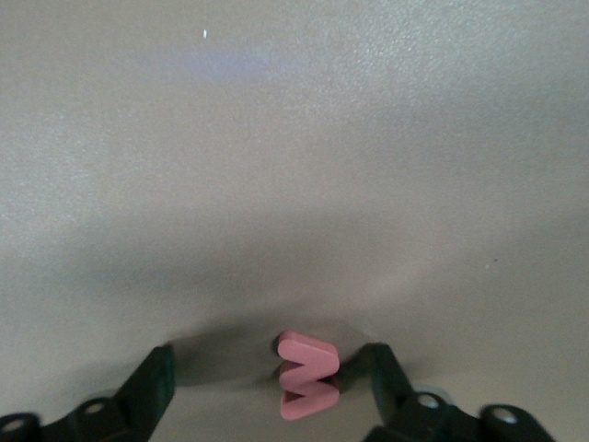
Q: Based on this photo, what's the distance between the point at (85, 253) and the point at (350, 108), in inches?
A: 4.6in
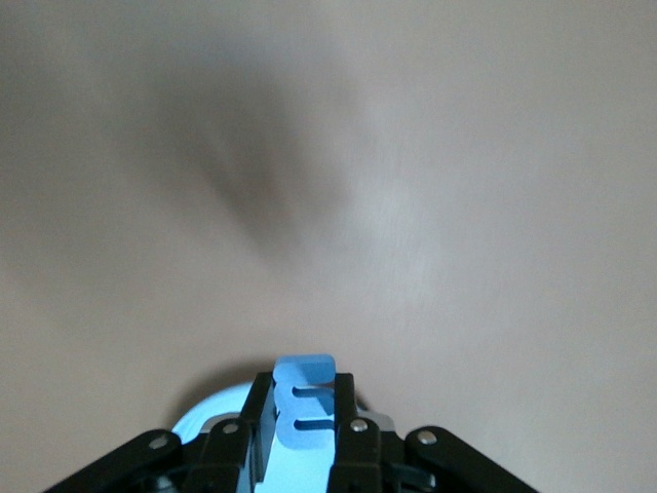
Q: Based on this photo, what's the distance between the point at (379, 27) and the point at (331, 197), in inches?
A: 4.6in
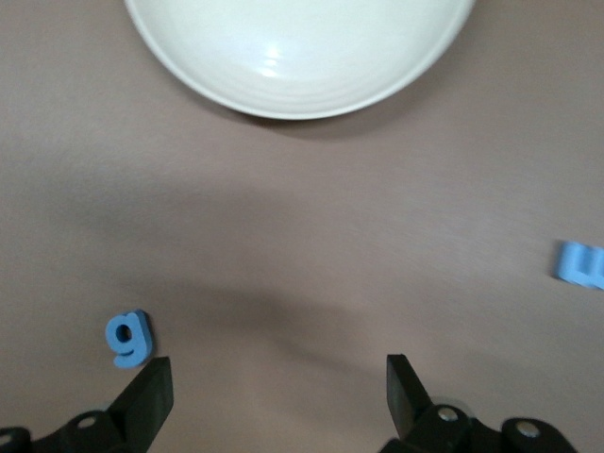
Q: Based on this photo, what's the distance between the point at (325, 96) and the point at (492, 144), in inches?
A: 4.2in
